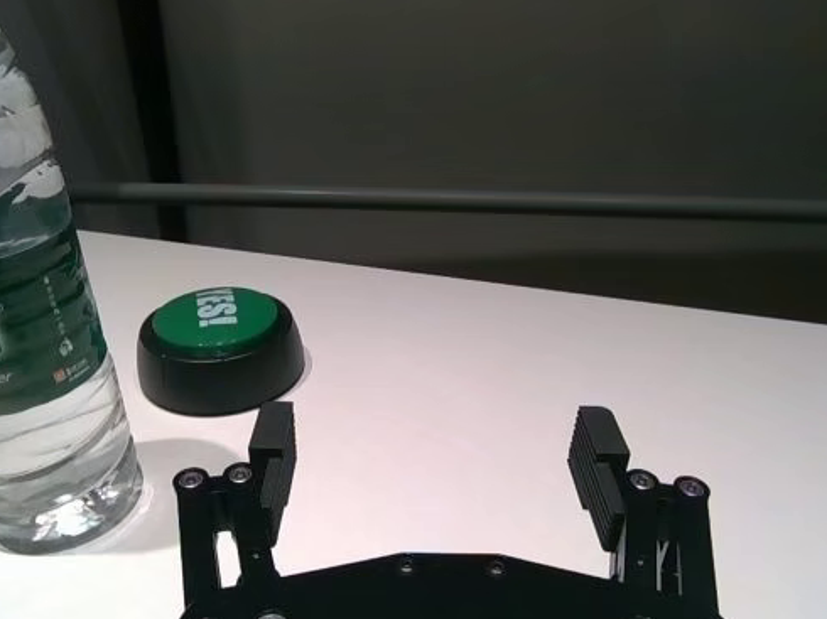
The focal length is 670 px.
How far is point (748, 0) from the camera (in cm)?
75.8
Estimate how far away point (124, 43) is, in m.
0.91
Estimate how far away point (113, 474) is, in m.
0.25
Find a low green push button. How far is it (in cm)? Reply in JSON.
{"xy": [220, 346], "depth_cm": 32.1}
